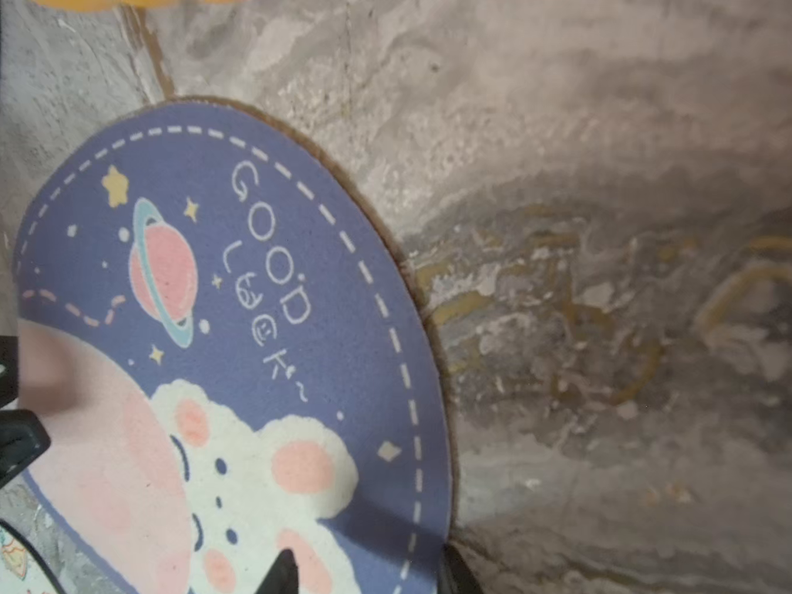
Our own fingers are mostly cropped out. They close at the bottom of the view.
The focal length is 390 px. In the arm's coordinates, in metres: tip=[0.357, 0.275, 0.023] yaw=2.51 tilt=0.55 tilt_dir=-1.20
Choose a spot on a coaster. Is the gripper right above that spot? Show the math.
Coaster: pixel (230, 380)
Going straight down, the gripper lands at: (393, 547)
Gap right in the picture ≈ -0.054 m
Gap up in the picture ≈ 0.036 m
Picture right, in the arm's axes = (cos(yaw), sin(yaw)) = (cos(2.51), sin(2.51)) = (-0.807, 0.590)
Picture up, in the arm's axes = (-sin(yaw), cos(yaw)) = (-0.590, -0.807)
Move = gap right * picture right + gap up * picture up = -0.054 * (-0.807, 0.590) + 0.036 * (-0.590, -0.807) = (0.022, -0.061) m
Target = tip + move = (0.357, 0.275) + (0.022, -0.061) = (0.379, 0.214) m
Length of the move = sqrt(0.022^2 + (-0.061)^2) = 0.065 m
Lined up (within 0.02 m)? 0.065 >= 0.02, so no
